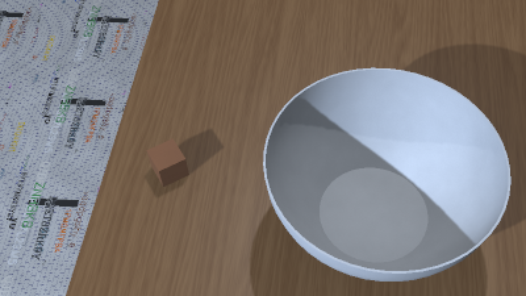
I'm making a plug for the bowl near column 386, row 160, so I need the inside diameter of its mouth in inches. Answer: 6.5
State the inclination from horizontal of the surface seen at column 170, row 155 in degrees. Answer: 0
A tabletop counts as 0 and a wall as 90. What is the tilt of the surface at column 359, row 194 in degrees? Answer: 0
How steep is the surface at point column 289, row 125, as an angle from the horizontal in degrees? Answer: 73
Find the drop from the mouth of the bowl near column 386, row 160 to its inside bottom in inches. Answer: 2.9
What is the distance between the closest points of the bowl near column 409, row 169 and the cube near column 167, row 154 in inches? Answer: 3.2
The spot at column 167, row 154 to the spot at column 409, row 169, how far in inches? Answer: 7.7
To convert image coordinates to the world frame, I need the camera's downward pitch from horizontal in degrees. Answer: 55
